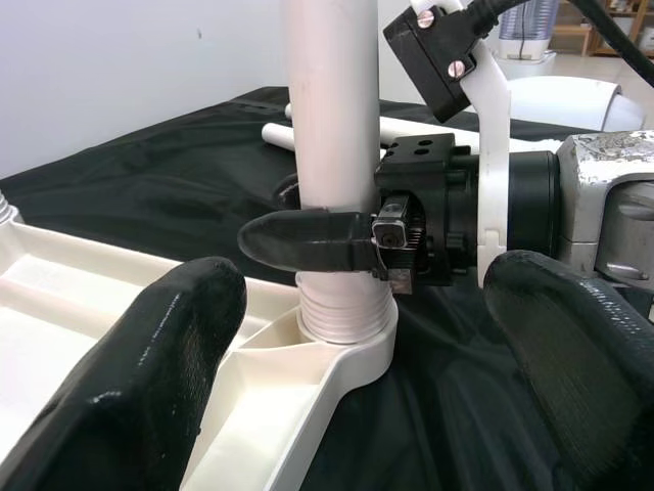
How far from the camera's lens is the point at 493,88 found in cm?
13.8

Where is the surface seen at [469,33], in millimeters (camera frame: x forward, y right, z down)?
(135, 45, -69)

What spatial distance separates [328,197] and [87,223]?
0.350 meters

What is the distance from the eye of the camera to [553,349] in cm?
7.5

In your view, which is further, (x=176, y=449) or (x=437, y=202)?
(x=437, y=202)

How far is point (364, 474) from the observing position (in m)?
0.207

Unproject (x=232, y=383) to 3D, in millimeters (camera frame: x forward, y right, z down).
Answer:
(226, -54, 76)

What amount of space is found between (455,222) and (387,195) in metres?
0.031

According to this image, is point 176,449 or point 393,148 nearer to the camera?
point 176,449

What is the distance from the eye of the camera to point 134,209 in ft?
1.516

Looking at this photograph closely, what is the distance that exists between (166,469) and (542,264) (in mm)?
78

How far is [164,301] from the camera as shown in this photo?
0.070m

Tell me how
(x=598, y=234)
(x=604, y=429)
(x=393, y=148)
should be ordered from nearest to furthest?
(x=604, y=429)
(x=598, y=234)
(x=393, y=148)

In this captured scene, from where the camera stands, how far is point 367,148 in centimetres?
18.4

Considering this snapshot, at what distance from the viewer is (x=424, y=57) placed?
0.152 meters

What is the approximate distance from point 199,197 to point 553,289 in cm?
44.8

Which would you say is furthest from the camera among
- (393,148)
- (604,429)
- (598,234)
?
(393,148)

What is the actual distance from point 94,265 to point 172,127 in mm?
431

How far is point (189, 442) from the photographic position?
0.070 metres

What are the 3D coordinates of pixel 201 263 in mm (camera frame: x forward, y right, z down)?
(93, -29, 4)

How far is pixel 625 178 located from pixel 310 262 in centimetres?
11.5

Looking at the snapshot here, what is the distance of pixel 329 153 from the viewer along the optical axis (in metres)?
0.182

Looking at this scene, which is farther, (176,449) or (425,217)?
(425,217)
